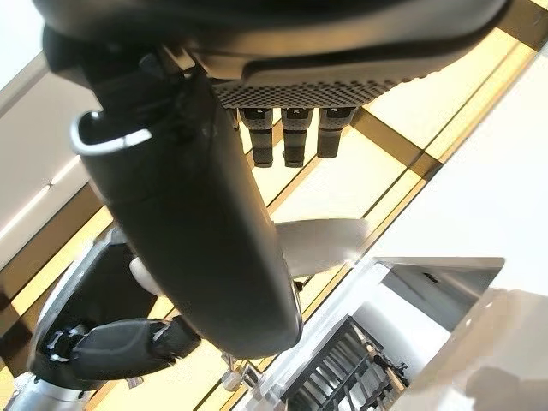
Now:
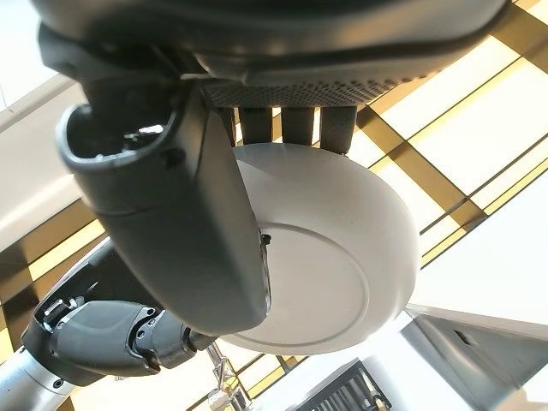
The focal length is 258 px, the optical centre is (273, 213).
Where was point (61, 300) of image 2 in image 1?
[60, 332]
